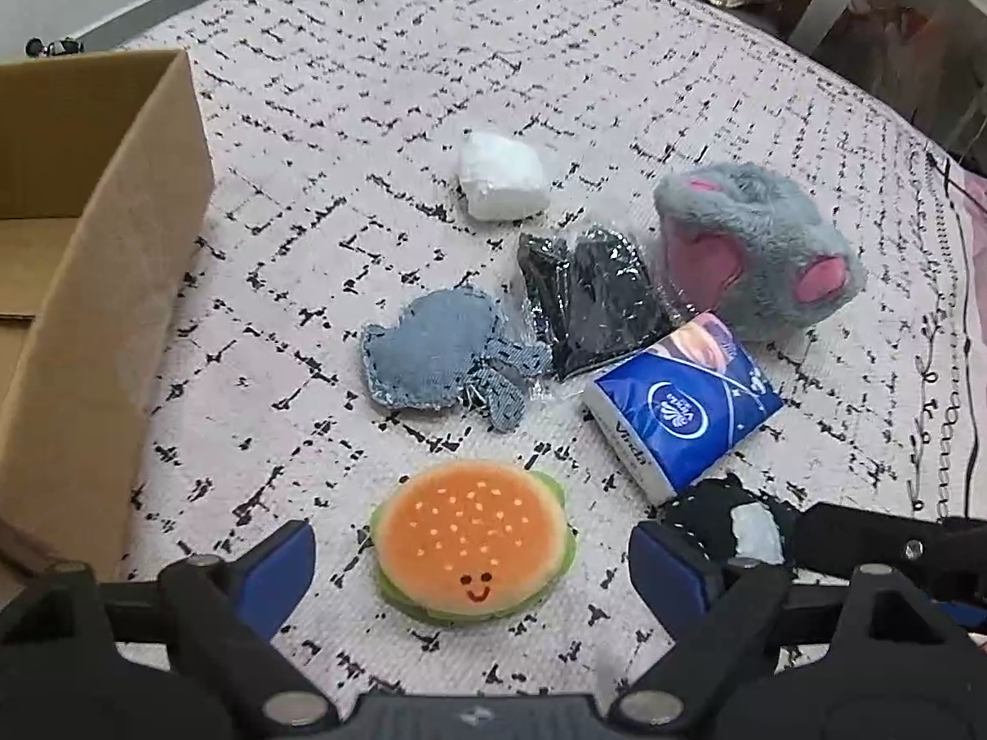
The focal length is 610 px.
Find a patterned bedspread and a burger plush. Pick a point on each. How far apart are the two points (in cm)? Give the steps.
Patterned bedspread: pixel (346, 67), depth ≈ 35.8 cm
Burger plush: pixel (473, 539), depth ≈ 17.3 cm
Gap across the image ≈ 26.9 cm
Depth gap = 35.8 - 17.3 = 18.5 cm
Total distance = √(gap across the image² + depth gap²) = √(26.9² + 18.5²) = 32.6 cm
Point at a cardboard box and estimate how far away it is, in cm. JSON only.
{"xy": [11, 233], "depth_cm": 23.4}
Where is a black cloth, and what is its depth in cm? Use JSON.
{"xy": [595, 303], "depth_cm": 23.9}
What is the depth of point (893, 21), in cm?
66.8
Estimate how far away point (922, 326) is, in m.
0.292
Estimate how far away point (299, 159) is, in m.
0.299
